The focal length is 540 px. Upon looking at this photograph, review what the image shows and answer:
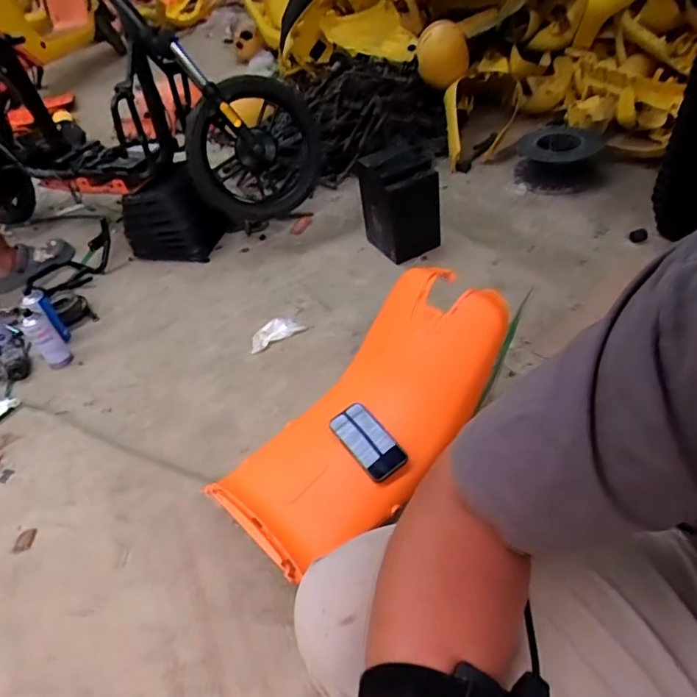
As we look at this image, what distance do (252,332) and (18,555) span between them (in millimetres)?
699

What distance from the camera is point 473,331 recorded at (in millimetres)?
1031

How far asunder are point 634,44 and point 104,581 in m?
2.50

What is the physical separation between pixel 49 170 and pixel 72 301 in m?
0.39

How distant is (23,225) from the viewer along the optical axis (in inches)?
73.17

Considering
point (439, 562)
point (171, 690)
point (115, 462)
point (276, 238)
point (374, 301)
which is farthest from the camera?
point (276, 238)

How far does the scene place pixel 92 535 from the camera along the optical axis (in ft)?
3.43

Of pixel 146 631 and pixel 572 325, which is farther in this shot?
pixel 572 325

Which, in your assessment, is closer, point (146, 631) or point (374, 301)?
point (146, 631)

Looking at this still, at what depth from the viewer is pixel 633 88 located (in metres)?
1.89

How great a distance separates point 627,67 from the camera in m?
1.92

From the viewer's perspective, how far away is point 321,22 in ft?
5.68

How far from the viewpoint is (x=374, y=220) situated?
148.5 centimetres

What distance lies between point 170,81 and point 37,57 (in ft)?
4.37

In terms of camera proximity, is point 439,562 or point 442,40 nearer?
point 439,562

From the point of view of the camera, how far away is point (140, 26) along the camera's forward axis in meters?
1.17

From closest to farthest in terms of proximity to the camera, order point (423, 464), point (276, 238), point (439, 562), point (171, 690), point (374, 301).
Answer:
point (439, 562) < point (171, 690) < point (423, 464) < point (374, 301) < point (276, 238)

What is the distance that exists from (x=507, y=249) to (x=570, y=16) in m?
1.18

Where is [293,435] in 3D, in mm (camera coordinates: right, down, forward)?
(-108, 172, 1067)

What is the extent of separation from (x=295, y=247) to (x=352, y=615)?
1.33 m

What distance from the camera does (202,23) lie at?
231.8 centimetres

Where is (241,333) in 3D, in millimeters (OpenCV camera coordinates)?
(-282, -40, 1422)

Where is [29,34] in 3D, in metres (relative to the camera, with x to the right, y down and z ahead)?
(-1.270, -1.249, 2.143)
